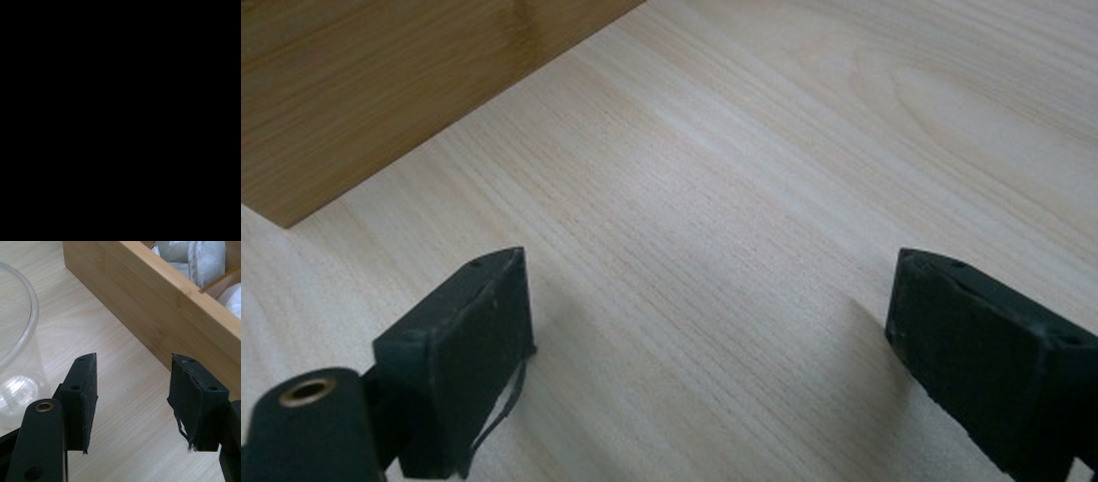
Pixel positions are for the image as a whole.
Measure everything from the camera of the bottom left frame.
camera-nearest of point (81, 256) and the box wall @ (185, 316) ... The box wall @ (185, 316)
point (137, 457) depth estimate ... 15.5 centimeters
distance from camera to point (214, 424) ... 7.7 centimeters
